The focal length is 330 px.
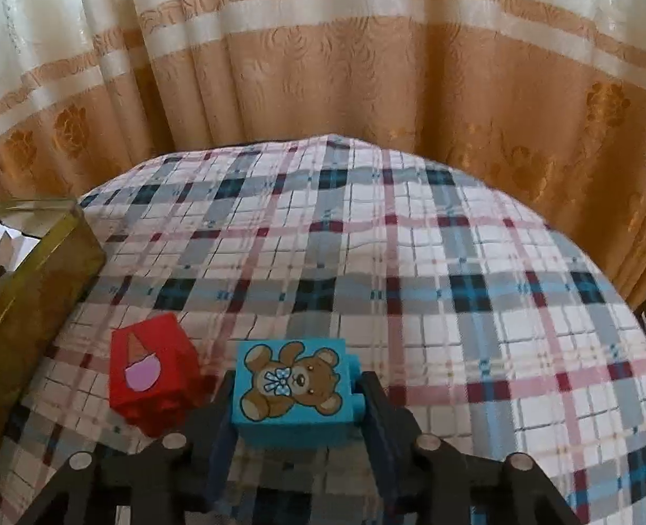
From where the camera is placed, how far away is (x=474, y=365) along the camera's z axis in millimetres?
126

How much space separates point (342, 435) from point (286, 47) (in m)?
0.324

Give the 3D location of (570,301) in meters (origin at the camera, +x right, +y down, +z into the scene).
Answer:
(0.137, 0.017, 0.139)

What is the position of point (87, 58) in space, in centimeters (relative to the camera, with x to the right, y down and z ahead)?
(-32.9, -31.4, 30.7)

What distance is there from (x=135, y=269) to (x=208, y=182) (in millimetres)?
100

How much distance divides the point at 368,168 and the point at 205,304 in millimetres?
155

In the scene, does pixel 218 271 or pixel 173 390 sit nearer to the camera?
pixel 173 390

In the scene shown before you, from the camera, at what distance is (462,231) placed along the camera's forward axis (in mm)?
184

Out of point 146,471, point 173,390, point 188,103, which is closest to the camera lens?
point 146,471

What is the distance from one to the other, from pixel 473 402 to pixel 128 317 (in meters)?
0.183

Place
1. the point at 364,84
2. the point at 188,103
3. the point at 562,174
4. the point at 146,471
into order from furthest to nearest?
the point at 562,174 > the point at 188,103 > the point at 364,84 > the point at 146,471

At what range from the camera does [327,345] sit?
4.30 inches

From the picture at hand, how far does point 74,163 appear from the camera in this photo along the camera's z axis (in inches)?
13.77

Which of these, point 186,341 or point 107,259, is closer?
point 186,341

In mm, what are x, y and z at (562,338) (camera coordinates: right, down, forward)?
(121, 34, 125)

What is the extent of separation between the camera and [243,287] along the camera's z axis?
17.2 centimetres

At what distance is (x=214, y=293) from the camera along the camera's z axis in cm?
17.0

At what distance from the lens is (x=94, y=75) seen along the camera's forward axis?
0.330 metres

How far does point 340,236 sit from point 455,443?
12.9 centimetres

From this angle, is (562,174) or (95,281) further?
(562,174)

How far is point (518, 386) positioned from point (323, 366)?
8.9 cm

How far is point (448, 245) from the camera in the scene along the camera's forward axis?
178 millimetres

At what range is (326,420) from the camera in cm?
8.9
